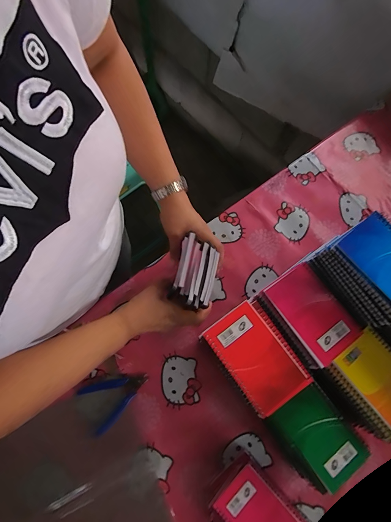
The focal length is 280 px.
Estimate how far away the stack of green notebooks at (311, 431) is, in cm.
45.9
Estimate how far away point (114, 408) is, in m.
0.503
